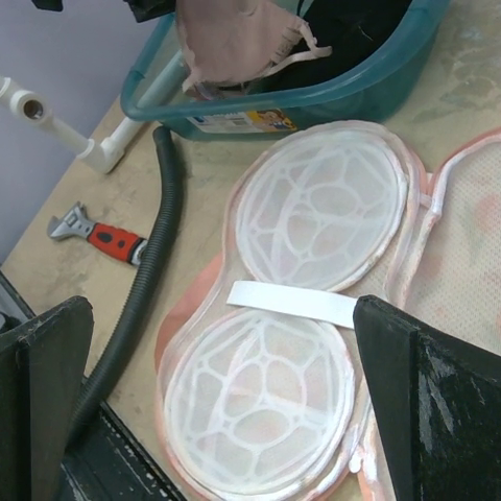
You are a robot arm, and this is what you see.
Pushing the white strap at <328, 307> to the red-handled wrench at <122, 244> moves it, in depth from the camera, farther
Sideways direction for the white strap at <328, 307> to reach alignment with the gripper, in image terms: left.
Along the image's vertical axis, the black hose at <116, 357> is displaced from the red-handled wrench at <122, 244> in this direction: down.
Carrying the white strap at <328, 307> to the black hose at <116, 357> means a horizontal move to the left in the frame.
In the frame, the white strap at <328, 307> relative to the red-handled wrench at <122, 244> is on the right.
